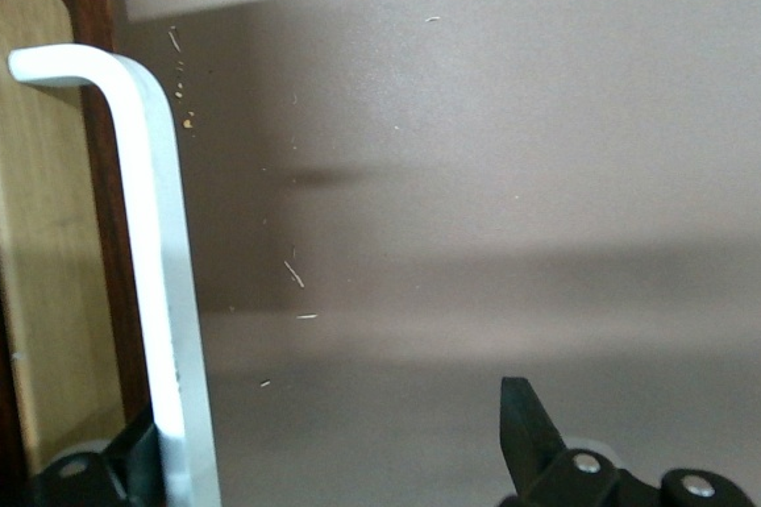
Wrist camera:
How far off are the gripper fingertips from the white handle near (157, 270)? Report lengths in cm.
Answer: 8 cm
